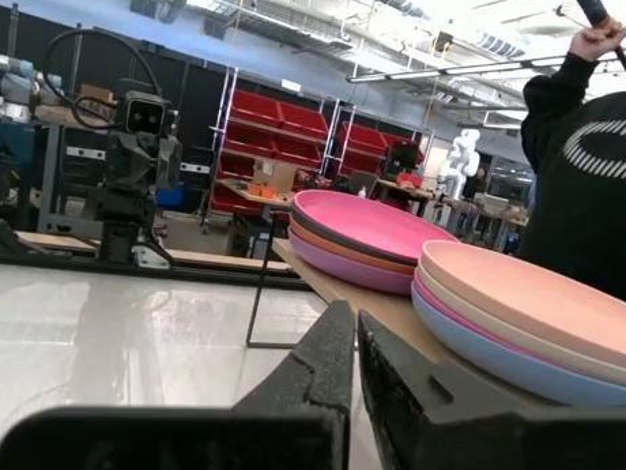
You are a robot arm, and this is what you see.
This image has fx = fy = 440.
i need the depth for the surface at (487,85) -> 494.9 cm.
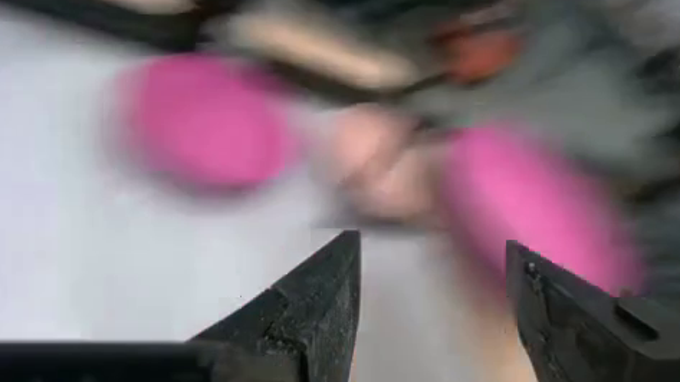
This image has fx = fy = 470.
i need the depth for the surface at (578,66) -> 387.6 cm.
